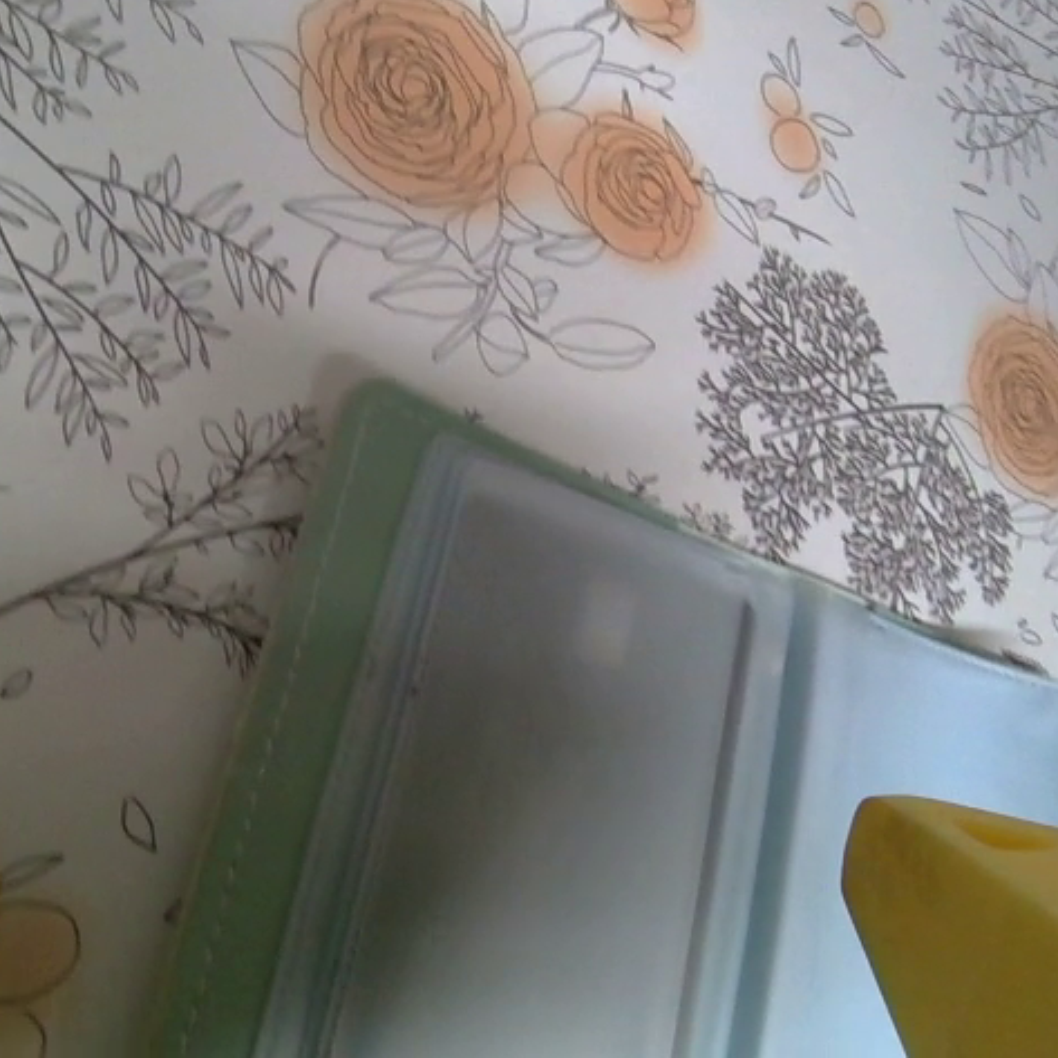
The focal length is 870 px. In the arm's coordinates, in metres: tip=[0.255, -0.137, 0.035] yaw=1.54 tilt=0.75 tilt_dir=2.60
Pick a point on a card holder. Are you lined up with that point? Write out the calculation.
Card holder: pixel (578, 768)
Where the gripper would land if it went straight down: (375, 825)
Gap right in the picture ≈ 0.029 m
Gap up in the picture ≈ 0.005 m
Picture right, in the arm's axes = (cos(yaw), sin(yaw)) = (cos(1.54), sin(1.54)) = (0.031, 1.000)
Picture up, in the arm's axes = (-sin(yaw), cos(yaw)) = (-1.000, 0.031)
Move = gap right × picture right + gap up × picture up = 0.029 × (0.031, 1.000) + 0.005 × (-1.000, 0.031) = (-0.004, 0.029) m
New position = tip + move = (0.255, -0.137) + (-0.004, 0.029) = (0.251, -0.108) m
Length of the move = √((-0.004)² + 0.029²) = 0.029 m
Lined up (within 0.02 m)? 0.029 ≥ 0.02, so no
